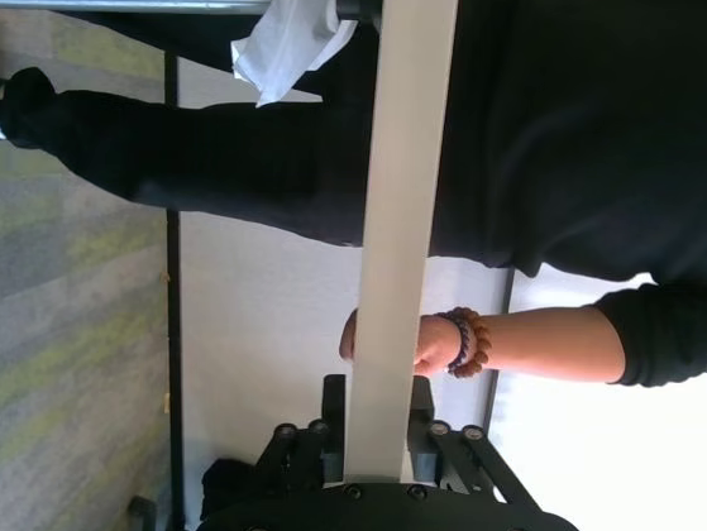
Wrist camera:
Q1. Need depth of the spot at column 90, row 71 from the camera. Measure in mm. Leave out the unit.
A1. 1092

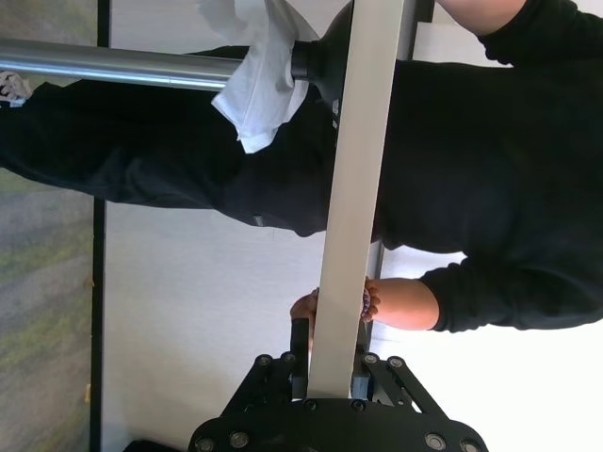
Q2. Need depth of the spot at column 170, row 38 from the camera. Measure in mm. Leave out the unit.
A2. 1197

